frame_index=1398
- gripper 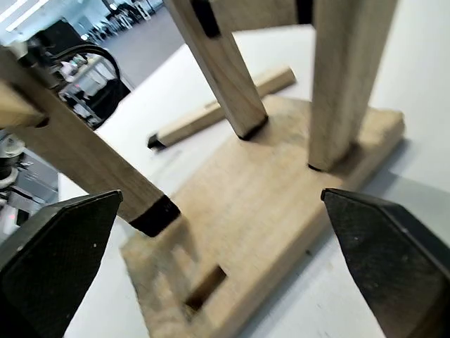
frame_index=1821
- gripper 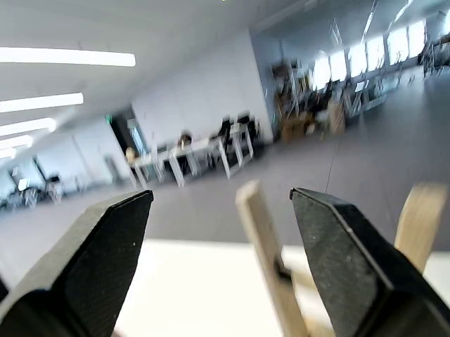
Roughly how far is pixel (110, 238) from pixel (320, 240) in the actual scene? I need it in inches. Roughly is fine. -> My estimate is 3 in.
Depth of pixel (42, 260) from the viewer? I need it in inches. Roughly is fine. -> 2 in.
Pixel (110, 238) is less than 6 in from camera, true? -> yes
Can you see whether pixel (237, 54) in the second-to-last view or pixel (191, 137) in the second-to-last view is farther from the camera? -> Pixel (191, 137) in the second-to-last view is further.
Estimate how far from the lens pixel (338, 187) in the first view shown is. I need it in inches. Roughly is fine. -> The camera is 6 in from pixel (338, 187) in the first view shown.
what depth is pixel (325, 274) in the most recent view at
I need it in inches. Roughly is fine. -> Estimated at 3 in.
